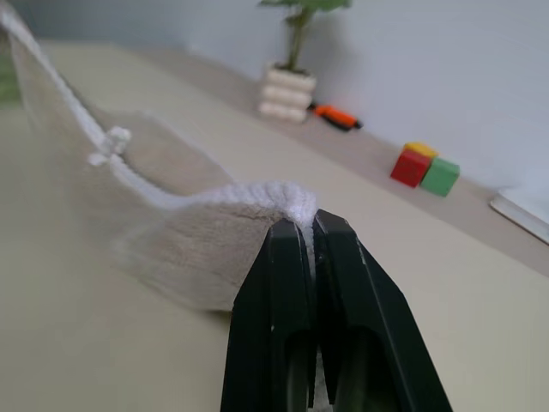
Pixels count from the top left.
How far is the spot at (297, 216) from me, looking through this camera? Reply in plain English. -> The spot at (297, 216) is at a depth of 90 mm.
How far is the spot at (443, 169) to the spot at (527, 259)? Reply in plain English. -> Measured point to point, the spot at (443, 169) and the spot at (527, 259) are 151 mm apart.
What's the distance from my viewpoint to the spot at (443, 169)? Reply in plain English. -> The photo places the spot at (443, 169) at a depth of 474 mm.
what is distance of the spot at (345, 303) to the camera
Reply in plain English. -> As far as I can tell, the spot at (345, 303) is 61 mm from the camera.
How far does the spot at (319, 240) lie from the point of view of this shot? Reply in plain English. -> The distance from the camera to the spot at (319, 240) is 78 mm.
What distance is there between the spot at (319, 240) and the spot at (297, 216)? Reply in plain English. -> distance from the spot at (319, 240) to the spot at (297, 216) is roughly 13 mm
